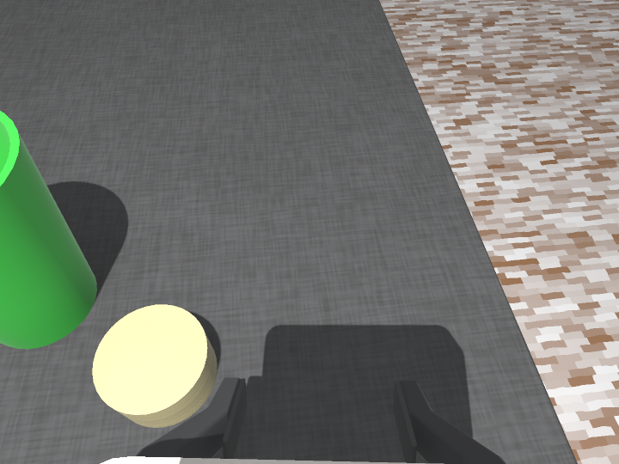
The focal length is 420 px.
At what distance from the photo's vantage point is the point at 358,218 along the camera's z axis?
0.830 ft

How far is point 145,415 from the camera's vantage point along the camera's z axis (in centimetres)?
16.6

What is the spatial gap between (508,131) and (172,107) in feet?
4.265

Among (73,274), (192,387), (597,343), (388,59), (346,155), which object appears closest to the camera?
(192,387)

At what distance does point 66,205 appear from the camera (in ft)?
0.842

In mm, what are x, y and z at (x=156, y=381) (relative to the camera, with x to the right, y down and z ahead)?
(-62, 61, 172)

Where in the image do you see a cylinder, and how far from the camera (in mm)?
[156, 366], 175 mm

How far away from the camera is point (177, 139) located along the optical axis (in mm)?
292

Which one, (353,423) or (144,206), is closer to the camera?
(353,423)

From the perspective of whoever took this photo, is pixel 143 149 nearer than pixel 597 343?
Yes

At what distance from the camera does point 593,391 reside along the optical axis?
2.893 feet

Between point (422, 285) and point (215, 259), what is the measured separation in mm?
115

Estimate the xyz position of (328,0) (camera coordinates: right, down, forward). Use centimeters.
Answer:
(1.9, -22.4, 40.7)

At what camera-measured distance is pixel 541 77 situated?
4.992 ft

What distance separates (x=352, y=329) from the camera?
212 millimetres

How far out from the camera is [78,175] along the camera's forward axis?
271 millimetres

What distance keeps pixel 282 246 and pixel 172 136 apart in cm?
12.2

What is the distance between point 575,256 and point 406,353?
1.078 meters
